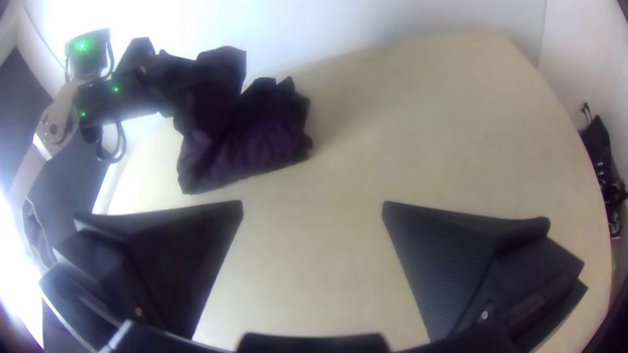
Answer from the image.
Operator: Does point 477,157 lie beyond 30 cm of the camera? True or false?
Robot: False
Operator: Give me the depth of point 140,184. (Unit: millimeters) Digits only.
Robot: 492
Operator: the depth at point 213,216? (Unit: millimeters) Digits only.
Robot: 80
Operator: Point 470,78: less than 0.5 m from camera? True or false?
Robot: True
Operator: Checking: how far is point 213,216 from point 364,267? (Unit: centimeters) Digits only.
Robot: 17.7
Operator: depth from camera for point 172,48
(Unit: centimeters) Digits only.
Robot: 52.7
